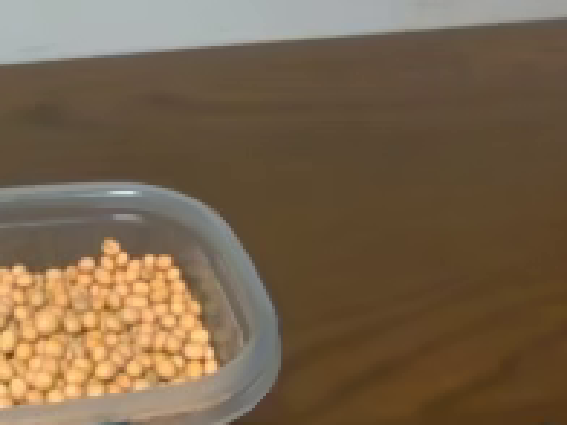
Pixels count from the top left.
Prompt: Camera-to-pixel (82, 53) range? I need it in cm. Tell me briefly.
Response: Maybe 60.9 centimetres.

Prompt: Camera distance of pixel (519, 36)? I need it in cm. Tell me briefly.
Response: Depth: 69.0 centimetres.

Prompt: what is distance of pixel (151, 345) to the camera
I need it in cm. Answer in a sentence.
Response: Its depth is about 29.5 centimetres.

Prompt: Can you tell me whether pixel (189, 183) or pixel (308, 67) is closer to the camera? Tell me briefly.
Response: Pixel (189, 183), I think.

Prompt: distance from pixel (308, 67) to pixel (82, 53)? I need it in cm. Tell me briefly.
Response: Close to 14.5 centimetres.

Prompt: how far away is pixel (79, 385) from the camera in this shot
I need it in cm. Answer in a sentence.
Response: It's about 26.7 centimetres away.

